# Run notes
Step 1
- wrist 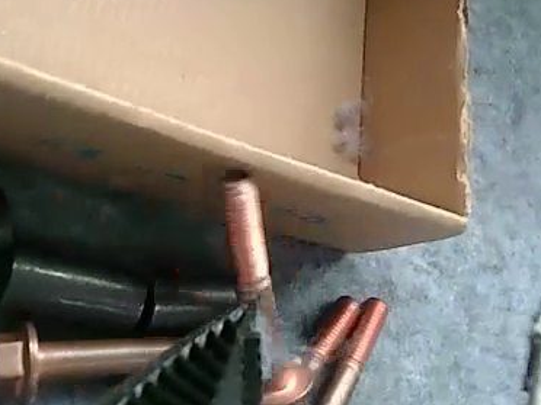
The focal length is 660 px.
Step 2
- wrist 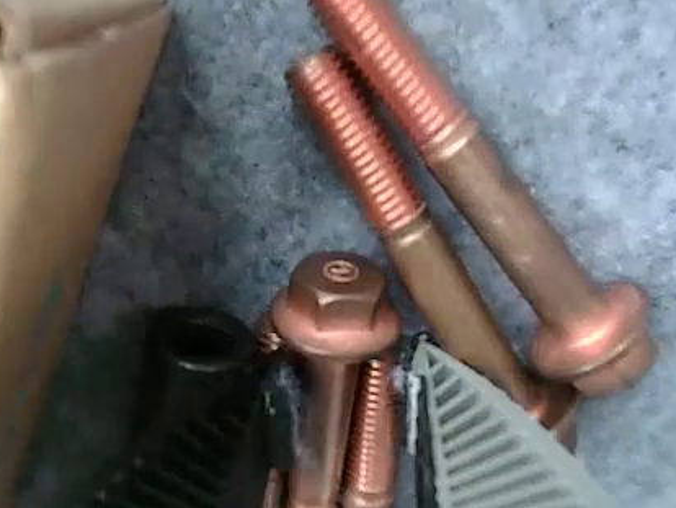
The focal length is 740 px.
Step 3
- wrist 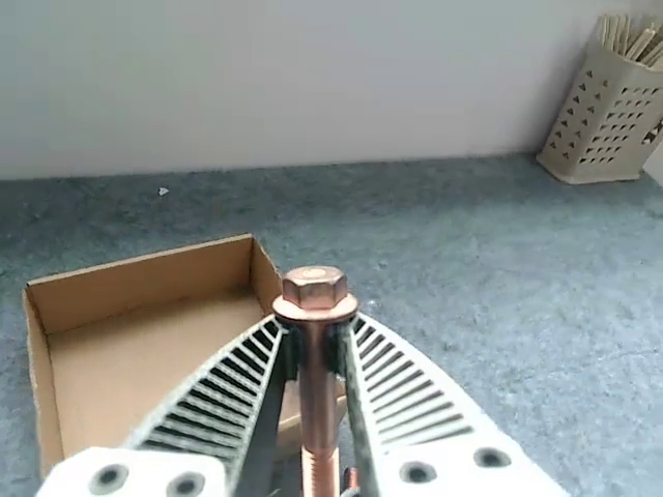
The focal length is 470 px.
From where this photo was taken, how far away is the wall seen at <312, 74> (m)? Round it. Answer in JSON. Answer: {"answer_m": 0.47}
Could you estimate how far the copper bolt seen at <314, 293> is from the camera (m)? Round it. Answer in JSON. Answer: {"answer_m": 0.12}
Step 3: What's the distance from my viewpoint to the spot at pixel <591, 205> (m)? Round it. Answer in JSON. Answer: {"answer_m": 0.59}
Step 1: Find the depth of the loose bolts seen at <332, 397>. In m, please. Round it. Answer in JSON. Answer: {"answer_m": 0.21}
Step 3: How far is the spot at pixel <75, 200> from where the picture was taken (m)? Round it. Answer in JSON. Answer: {"answer_m": 0.43}
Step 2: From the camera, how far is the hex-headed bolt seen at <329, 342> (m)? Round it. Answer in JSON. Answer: {"answer_m": 0.11}
